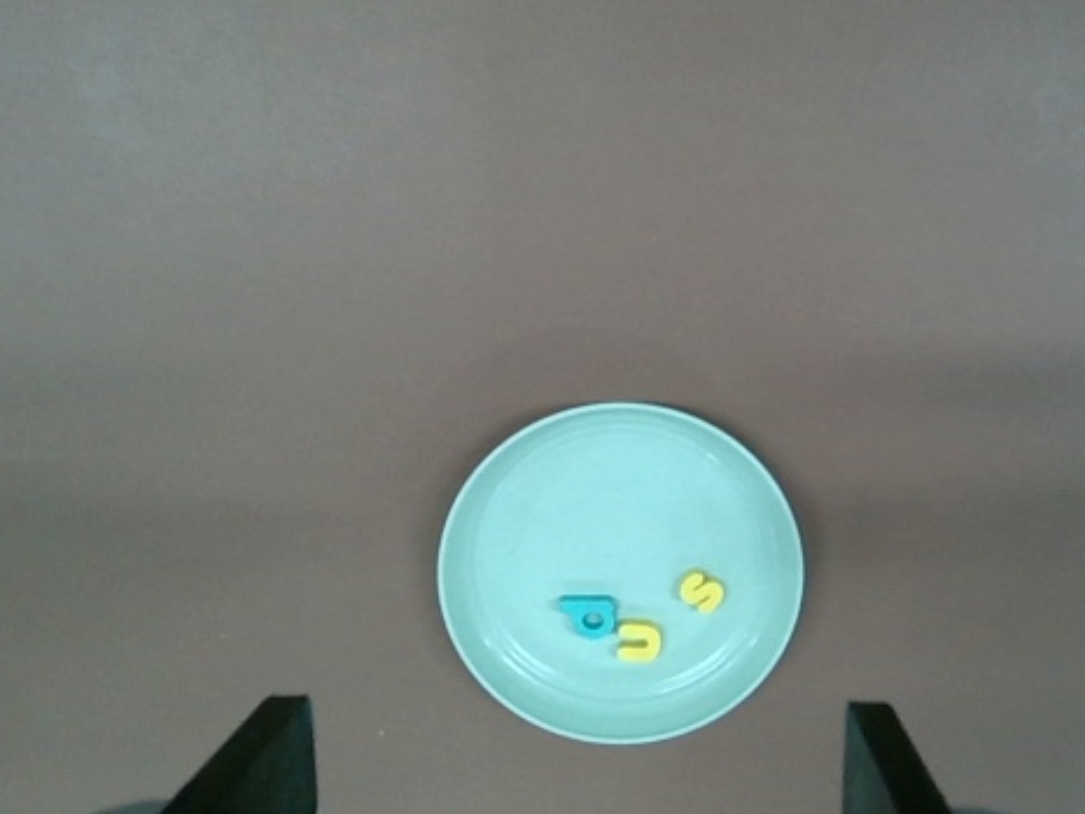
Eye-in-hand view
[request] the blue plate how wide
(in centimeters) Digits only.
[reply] 19.6
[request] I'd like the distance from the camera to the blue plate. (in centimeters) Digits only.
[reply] 50.3
